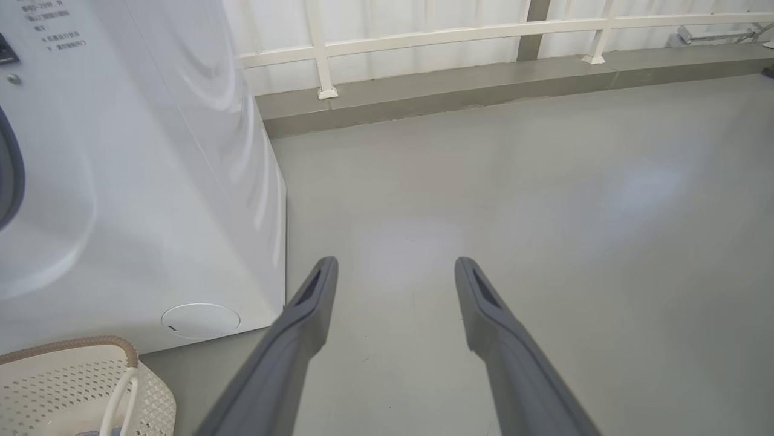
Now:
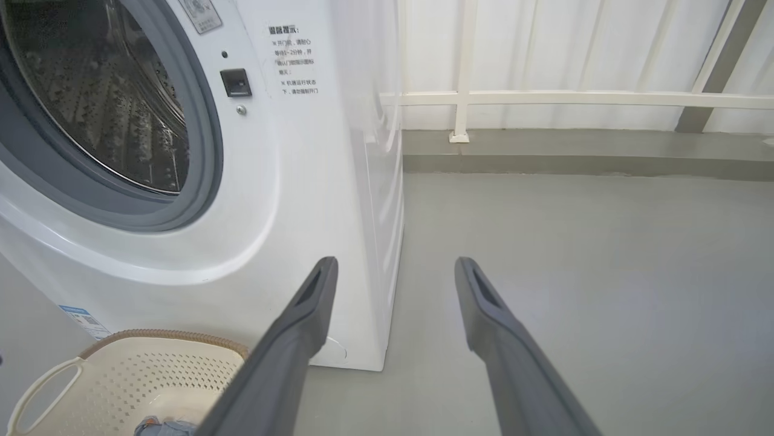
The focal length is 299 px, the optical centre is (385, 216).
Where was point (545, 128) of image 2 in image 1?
[409, 73]
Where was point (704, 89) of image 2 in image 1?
[528, 18]
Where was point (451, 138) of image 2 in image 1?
[320, 95]
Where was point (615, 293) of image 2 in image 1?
[475, 203]
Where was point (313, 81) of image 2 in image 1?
[76, 33]
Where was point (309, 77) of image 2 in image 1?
[70, 29]
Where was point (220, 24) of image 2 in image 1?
out of view
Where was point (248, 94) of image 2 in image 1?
[14, 60]
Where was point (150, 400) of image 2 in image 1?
[41, 430]
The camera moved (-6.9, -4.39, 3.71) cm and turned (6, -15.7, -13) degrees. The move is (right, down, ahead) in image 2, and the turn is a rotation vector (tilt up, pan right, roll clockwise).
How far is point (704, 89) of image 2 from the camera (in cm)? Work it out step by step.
In image 1: (528, 18)
Lens distortion: too large to triangulate
Estimated depth ≈ 84.4 cm
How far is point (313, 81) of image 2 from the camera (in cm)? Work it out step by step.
In image 1: (76, 33)
Lens distortion: too large to triangulate
Estimated depth ≈ 21.3 cm
